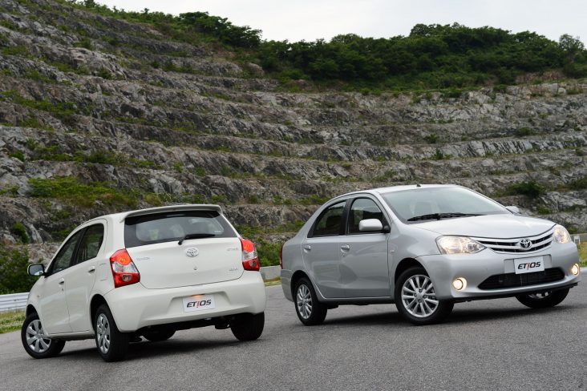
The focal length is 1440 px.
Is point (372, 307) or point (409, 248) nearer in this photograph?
point (409, 248)

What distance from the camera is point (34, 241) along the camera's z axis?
74886 millimetres

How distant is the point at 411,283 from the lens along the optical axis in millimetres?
18152

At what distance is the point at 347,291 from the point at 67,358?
4.05 m

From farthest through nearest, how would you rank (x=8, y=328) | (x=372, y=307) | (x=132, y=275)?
(x=8, y=328)
(x=372, y=307)
(x=132, y=275)

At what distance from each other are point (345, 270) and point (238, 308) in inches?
115

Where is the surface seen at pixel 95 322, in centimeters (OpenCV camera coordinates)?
(-246, 158, 1799)

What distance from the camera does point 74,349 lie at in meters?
22.2

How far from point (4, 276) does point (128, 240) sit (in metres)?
50.6

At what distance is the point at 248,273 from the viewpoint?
18.6 meters

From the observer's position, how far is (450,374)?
38.6ft

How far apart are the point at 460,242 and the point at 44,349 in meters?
6.59

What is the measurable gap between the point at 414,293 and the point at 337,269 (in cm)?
288

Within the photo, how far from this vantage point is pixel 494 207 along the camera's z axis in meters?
20.1

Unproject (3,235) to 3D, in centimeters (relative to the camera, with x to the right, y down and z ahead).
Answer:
(-1463, 200, 7283)

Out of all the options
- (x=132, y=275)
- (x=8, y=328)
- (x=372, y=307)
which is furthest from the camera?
(x=8, y=328)

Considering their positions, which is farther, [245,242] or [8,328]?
[8,328]

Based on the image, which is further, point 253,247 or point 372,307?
point 372,307

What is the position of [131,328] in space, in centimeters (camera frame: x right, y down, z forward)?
(-189, 156, 1692)

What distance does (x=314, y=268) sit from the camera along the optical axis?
22.0 metres

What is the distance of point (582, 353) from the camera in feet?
41.1

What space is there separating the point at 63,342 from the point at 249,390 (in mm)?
9162

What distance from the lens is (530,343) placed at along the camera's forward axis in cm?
1399
